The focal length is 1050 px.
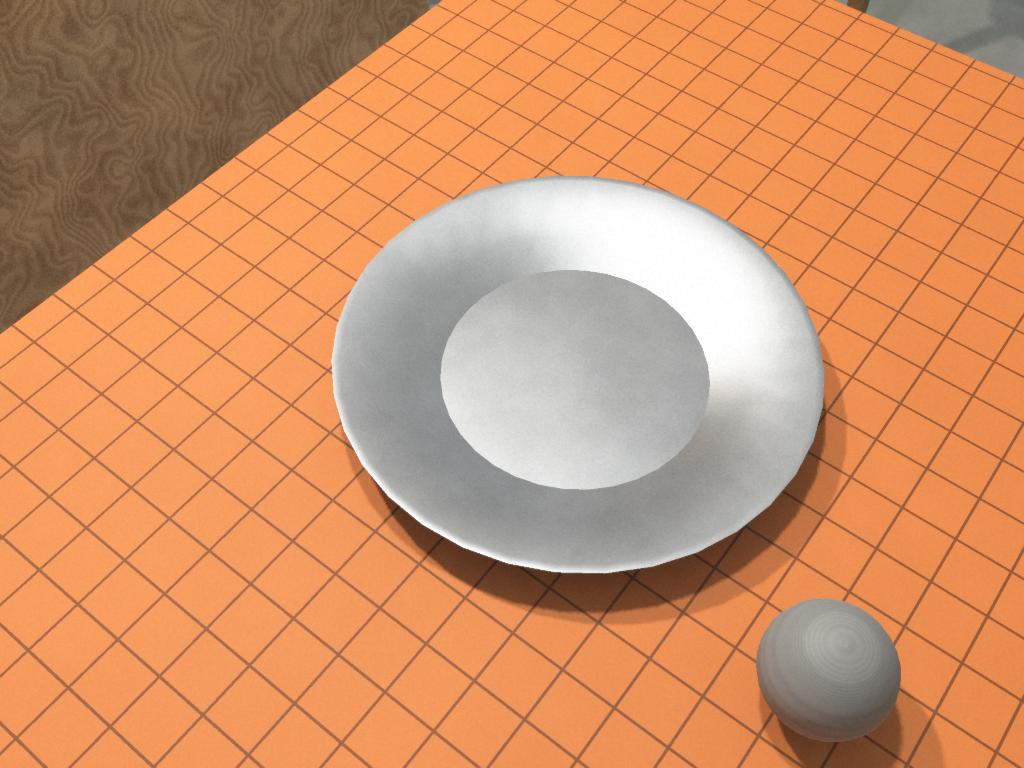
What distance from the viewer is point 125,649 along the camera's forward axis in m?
0.351

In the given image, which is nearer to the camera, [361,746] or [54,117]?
[361,746]

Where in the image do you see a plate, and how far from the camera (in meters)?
(578, 374), 0.410 meters

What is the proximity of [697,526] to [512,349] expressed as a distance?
106 millimetres

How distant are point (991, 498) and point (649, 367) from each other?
0.133 m

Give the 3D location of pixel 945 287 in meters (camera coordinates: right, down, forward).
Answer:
(0.182, -0.040, 0.441)

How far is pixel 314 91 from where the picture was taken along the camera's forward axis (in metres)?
0.722

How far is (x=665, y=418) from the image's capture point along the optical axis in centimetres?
39.9

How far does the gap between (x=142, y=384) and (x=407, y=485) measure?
0.122m

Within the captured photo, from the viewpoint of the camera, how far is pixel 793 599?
1.186 feet

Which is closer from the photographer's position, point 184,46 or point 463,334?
point 463,334

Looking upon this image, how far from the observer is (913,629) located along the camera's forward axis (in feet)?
1.166

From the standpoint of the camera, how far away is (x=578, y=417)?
15.71 inches

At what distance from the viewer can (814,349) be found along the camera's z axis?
39.8 cm

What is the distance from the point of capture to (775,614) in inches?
14.10

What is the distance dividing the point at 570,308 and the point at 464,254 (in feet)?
0.163

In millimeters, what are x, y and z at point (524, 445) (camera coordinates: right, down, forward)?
(5, 23, 392)
